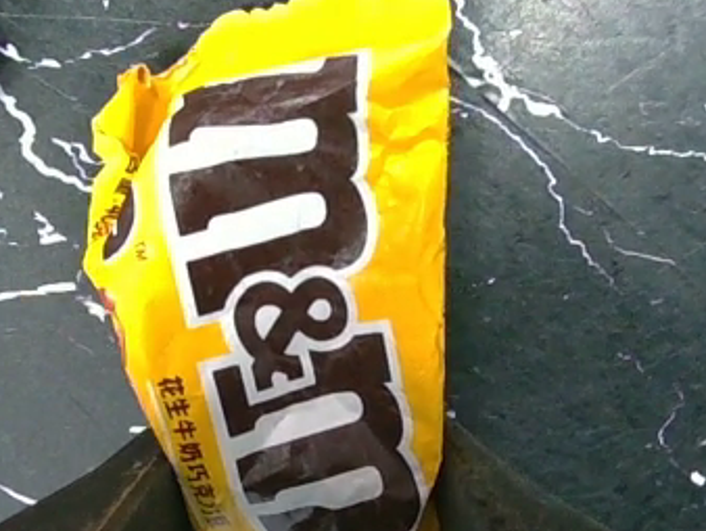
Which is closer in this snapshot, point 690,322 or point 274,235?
point 274,235

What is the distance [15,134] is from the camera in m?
0.126

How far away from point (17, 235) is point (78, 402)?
0.113 ft

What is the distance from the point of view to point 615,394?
0.152m

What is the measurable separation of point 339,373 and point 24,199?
6.2cm

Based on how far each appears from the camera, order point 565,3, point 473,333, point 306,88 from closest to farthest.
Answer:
point 306,88
point 565,3
point 473,333

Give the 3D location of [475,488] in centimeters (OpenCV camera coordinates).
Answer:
(1.6, 2.9, 10.6)

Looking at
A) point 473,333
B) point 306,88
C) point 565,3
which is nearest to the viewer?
point 306,88

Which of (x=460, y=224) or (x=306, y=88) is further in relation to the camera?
(x=460, y=224)

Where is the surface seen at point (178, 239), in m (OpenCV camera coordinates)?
(-0.022, -0.003, 0.102)

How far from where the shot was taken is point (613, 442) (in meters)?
0.157

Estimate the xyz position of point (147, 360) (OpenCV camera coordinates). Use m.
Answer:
(-0.027, 0.013, 0.107)

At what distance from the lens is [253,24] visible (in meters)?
0.104

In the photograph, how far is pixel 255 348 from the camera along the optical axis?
10.6cm

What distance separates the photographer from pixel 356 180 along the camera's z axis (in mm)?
100

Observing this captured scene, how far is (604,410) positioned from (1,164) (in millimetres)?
114

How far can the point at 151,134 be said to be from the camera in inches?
4.20

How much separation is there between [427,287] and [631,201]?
47mm

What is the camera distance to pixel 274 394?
0.354 ft

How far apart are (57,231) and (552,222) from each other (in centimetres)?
8.1

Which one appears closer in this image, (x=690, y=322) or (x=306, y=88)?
(x=306, y=88)

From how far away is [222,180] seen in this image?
3.94 inches

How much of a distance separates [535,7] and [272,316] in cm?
5.9
